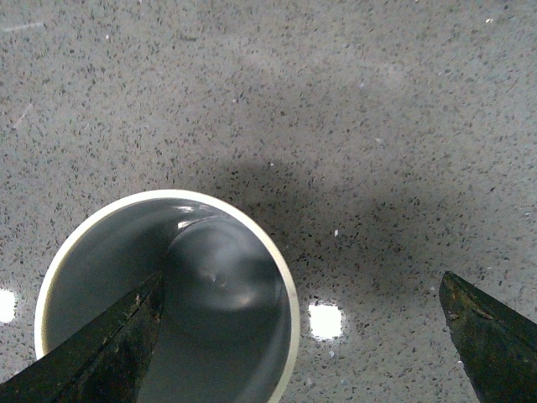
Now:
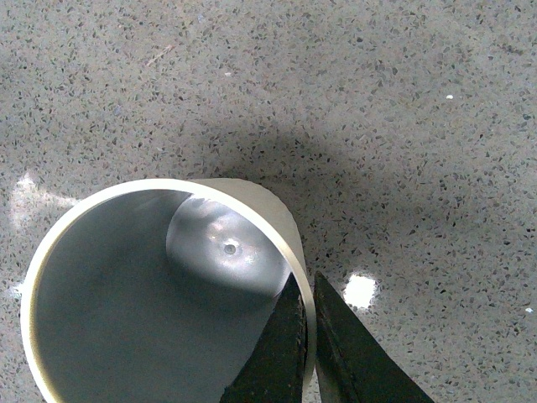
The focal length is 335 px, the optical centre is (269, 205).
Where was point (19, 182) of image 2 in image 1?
out of view
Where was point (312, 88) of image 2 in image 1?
[37, 94]
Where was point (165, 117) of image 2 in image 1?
out of view
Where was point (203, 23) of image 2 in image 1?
out of view
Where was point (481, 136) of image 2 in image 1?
[176, 106]
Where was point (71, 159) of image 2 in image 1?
out of view
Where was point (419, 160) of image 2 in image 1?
[133, 134]
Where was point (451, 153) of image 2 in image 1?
[156, 123]
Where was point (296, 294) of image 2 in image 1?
on the gripper
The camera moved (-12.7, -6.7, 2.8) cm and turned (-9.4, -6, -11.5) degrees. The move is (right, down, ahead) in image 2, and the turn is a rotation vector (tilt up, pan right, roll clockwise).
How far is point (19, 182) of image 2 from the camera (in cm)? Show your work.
Match in image 1: out of view, so can't triangulate
Depth by eye: about 20.3 cm
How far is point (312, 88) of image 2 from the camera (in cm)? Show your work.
Match in image 1: (37, 94)
Lens distortion: small
Corrected for the turn = (37, 94) rotated by (9.4, 6, 11.5) degrees = (101, -4)
Shift in x = 101 - 312 = -211 px
Pixels from centre = 101 - 269 = -168 px
Depth = (focal length * move right - pixels from centre * move ahead) / shift = (335 * (-12.7) - (-168) * 2.8) / (-211) = (-4254.5 - (-470.4)) / (-211) = -3784.1 / (-211) = 17.9 cm
